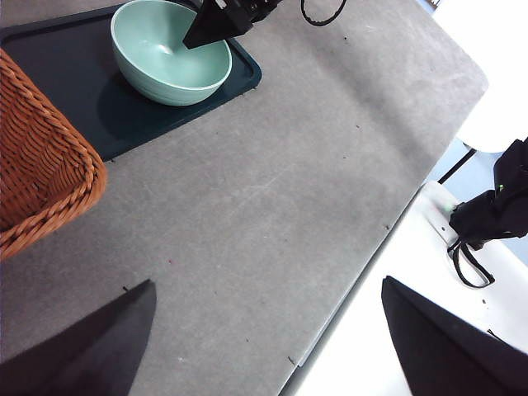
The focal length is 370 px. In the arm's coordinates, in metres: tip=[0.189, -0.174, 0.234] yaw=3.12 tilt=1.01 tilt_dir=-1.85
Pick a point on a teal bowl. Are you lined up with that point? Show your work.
Teal bowl: pixel (173, 74)
Going straight down, the gripper lands at: (165, 385)
Gap right in the image ≈ -0.044 m, ignoring height (the point only appears right of the landing spot because of the viewpoint)
Gap up in the image ≈ 0.318 m
Image right, in the arm's axes = (cos(yaw), sin(yaw)) = (cos(3.12), sin(3.12)) = (-1.000, 0.022)
Image up, in the arm's axes = (-sin(yaw), cos(yaw)) = (-0.022, -1.000)
Move = gap right * image right + gap up * image up = -0.044 * (-1.000, 0.022) + 0.318 * (-0.022, -1.000) = (0.037, -0.319) m
New position = tip + move = (0.189, -0.174) + (0.037, -0.319) = (0.226, -0.493) m
Length of the move = sqrt(0.037^2 + (-0.319)^2) = 0.321 m
Lined up (within 0.02 m)? 0.321 >= 0.02, so no
